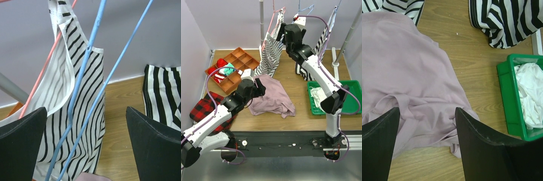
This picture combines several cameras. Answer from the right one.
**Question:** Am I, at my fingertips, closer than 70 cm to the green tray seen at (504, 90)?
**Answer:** Yes

